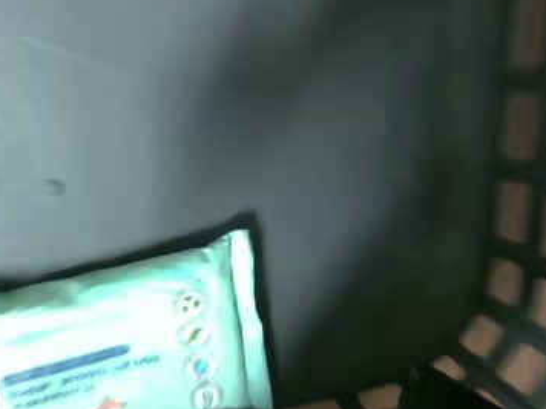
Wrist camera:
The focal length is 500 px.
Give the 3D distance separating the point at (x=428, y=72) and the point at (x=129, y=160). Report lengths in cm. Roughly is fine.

~12 cm

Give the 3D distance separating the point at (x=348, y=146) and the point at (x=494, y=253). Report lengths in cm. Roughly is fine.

~8 cm

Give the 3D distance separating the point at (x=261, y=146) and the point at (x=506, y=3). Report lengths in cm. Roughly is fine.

~11 cm

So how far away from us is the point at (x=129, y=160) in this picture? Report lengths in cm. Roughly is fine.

About 19 cm from the camera.

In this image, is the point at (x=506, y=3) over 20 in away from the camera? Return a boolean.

false

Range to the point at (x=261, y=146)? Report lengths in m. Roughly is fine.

0.20 m or so.

